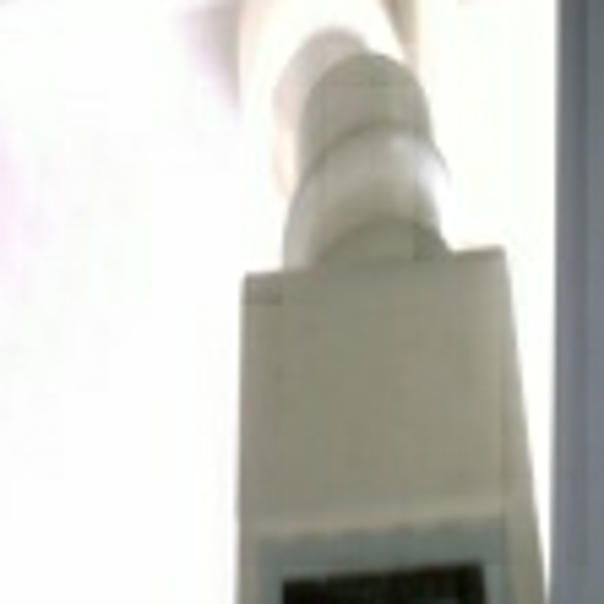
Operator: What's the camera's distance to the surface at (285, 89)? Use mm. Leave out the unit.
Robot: 166
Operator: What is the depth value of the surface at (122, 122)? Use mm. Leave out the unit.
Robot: 188
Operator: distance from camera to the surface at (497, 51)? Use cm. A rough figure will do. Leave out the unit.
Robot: 17
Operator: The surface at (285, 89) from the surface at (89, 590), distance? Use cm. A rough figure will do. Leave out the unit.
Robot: 10
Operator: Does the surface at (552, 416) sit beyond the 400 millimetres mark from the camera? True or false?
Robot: false
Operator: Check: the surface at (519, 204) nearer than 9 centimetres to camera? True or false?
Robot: false
